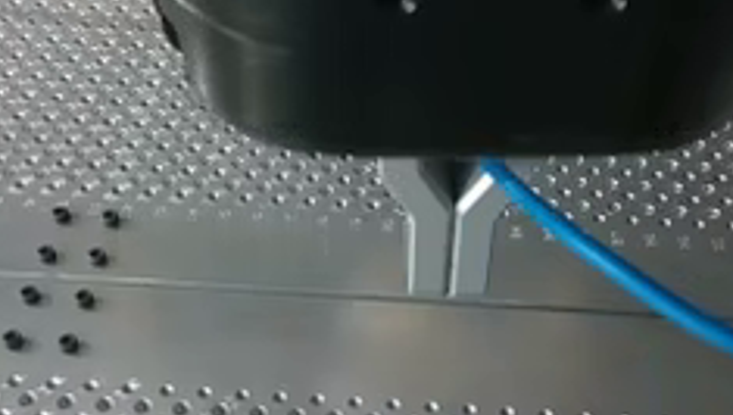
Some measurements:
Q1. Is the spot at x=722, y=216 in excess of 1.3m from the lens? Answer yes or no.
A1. no

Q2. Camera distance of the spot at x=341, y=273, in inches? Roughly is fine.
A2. 22in

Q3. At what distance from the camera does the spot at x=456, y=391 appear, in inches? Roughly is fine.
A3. 20in

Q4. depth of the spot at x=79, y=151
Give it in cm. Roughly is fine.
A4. 62cm

